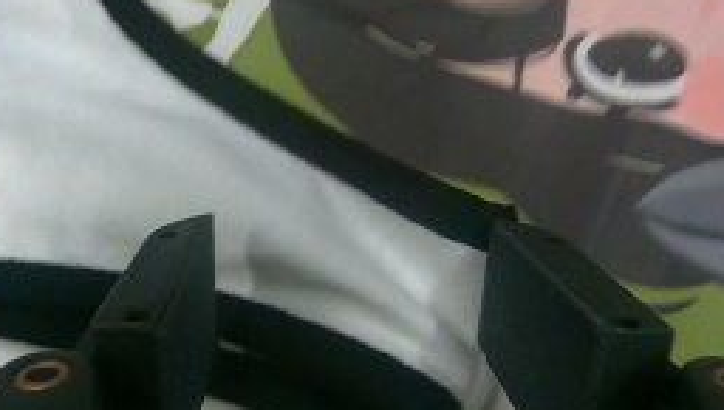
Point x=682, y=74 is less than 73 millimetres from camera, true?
No
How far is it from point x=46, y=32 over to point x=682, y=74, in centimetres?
14 centimetres
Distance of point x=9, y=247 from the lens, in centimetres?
12 centimetres
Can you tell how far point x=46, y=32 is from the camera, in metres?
0.14 metres
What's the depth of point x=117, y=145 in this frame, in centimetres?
13 centimetres
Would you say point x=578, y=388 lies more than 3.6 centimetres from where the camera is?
Yes
